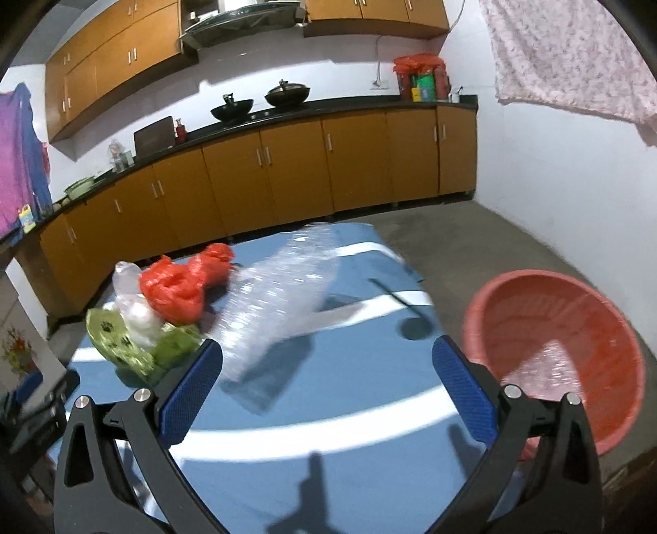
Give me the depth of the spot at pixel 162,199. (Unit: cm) 142.7cm
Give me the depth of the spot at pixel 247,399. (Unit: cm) 20.3cm
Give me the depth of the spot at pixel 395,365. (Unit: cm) 21.4cm
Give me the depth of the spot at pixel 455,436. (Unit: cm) 14.5cm
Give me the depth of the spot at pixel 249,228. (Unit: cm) 165.4cm
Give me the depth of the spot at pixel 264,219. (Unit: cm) 163.9cm
